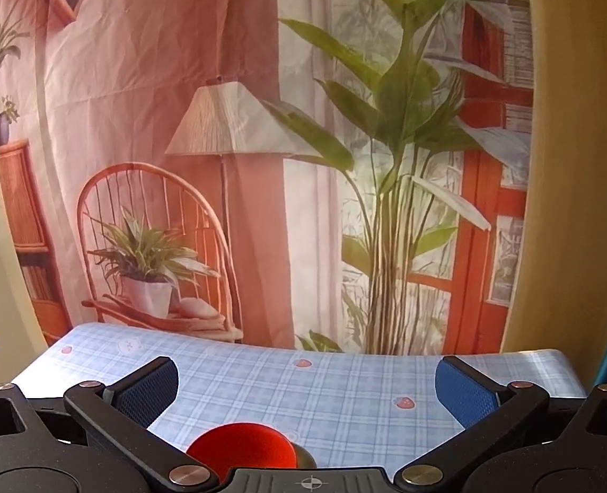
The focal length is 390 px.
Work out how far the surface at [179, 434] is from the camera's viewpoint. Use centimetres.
47.9 centimetres.
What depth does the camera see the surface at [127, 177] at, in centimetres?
73.0 centimetres.
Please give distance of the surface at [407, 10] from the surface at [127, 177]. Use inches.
23.2 inches.
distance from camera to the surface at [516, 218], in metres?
0.554 metres.
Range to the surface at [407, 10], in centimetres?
49.4 centimetres.
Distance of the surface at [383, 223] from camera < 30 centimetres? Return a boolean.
False
